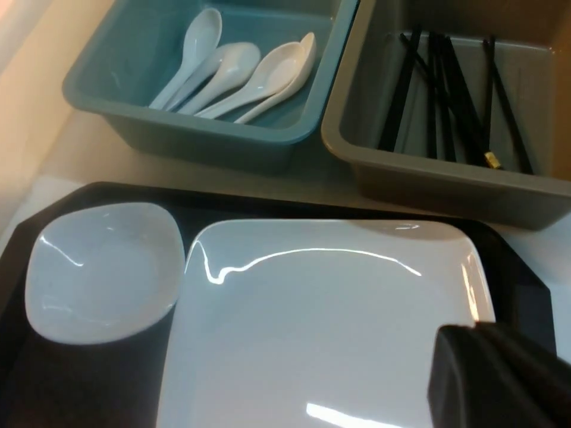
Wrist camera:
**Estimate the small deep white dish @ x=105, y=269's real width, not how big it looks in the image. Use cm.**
About 12.6 centimetres

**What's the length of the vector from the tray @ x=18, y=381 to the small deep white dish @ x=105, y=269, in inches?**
About 4.3 inches

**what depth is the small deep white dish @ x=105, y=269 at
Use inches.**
About 18.3 inches

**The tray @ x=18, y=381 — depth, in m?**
About 0.422 metres

